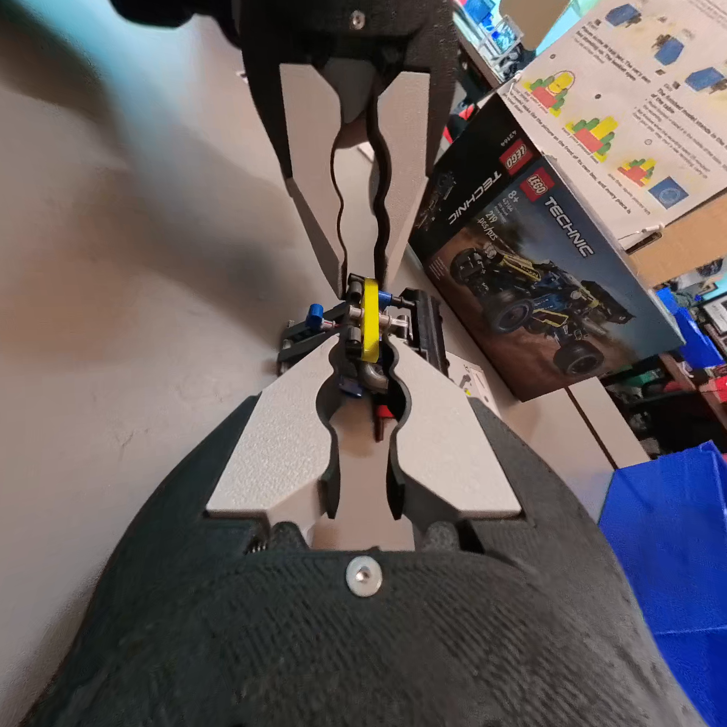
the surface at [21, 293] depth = 0.130 metres.
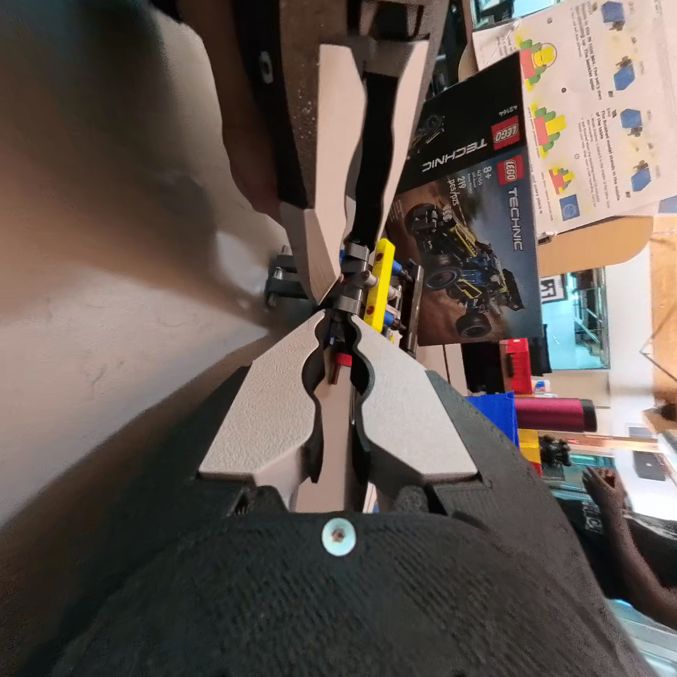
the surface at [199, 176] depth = 0.135 metres.
